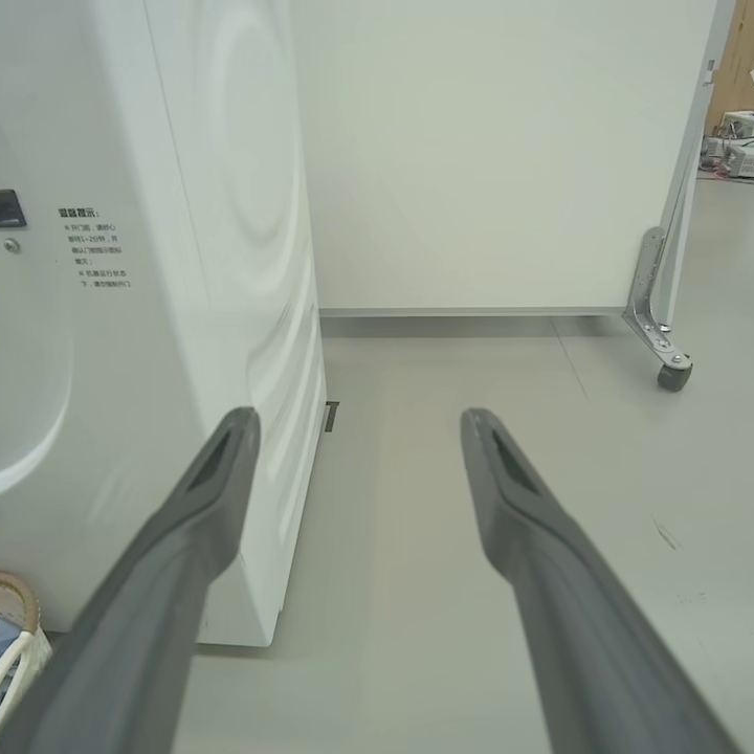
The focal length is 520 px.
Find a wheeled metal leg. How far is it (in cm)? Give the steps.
Pixel: (678, 368)
Endpoints: (640, 251), (667, 389)
Size in pixels = sqrt((667 - 640)^2 + (389 - 251)^2) = 141 px
Actual size: about 24.8 cm
Distance from the camera = focal length * actual size / size in pixels = 520 * 24.8 / 141 = 91.5 cm
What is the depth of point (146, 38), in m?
0.258
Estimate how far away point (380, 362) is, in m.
1.008
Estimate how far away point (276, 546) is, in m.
0.542
